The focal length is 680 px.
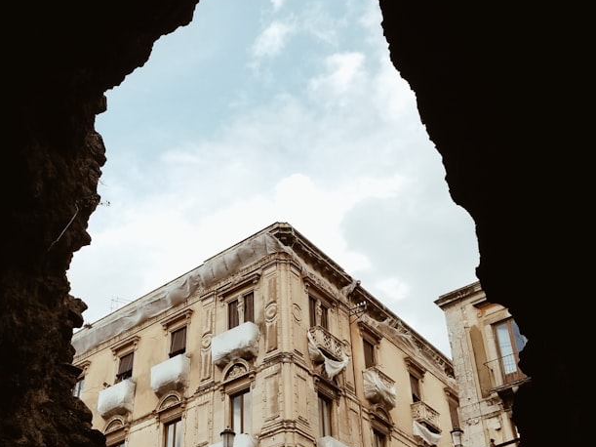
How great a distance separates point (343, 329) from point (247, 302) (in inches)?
143

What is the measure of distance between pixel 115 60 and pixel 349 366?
18469 millimetres

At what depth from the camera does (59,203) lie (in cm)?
473

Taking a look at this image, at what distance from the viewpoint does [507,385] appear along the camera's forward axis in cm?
1785

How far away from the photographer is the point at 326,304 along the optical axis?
23120 millimetres

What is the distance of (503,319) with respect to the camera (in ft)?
61.9

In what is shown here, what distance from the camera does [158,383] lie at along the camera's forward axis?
21.5 meters

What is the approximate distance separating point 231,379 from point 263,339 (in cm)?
157

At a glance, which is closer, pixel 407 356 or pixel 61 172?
pixel 61 172

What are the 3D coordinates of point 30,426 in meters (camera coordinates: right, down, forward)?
(-1.81, 1.37, 4.43)

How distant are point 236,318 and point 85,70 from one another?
17774 millimetres

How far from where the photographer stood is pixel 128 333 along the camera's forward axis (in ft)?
80.9

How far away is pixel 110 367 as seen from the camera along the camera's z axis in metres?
24.3

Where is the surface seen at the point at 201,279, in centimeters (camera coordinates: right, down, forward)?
(-338, 197, 2340)

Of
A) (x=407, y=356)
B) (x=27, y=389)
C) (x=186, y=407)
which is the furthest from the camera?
(x=407, y=356)

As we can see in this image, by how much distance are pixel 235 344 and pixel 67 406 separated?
1592 cm

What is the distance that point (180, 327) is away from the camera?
23150mm

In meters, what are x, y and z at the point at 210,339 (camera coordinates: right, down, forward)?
(-2.89, 3.80, 21.95)

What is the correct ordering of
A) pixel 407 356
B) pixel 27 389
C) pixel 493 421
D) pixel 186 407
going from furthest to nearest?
pixel 407 356
pixel 186 407
pixel 493 421
pixel 27 389

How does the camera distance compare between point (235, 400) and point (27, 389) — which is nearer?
point (27, 389)

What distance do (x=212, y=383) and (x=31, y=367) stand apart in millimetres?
16848

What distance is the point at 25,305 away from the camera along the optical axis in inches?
178

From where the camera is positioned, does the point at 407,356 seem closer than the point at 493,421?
No
